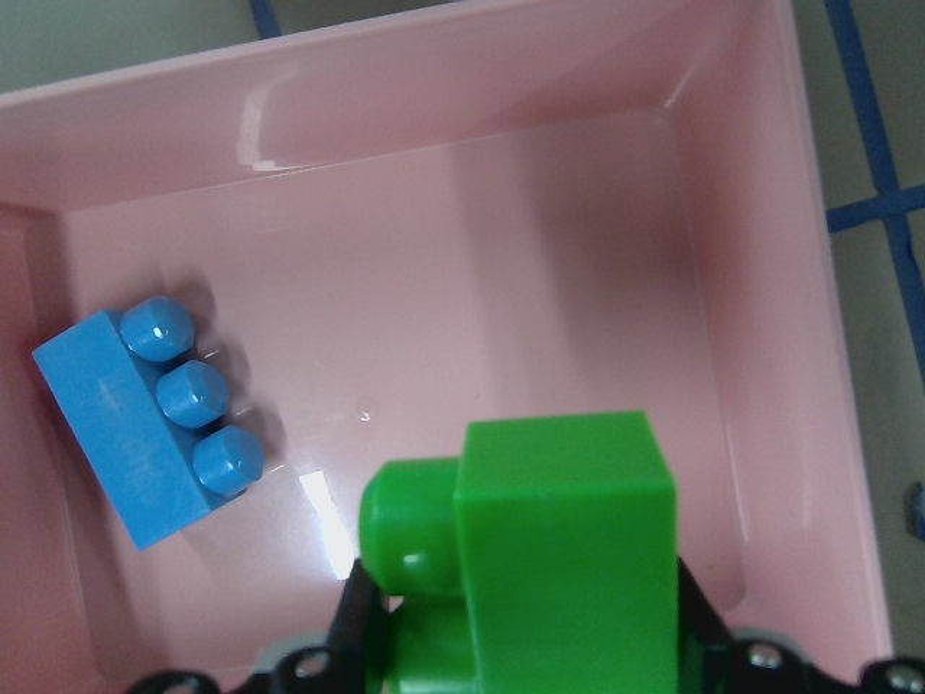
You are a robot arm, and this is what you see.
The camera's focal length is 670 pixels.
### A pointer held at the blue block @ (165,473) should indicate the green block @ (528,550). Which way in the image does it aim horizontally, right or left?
right

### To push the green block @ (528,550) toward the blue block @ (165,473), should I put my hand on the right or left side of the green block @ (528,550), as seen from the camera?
right

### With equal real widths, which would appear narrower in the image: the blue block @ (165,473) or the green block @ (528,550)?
the blue block

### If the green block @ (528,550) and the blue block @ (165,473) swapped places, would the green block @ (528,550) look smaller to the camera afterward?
yes

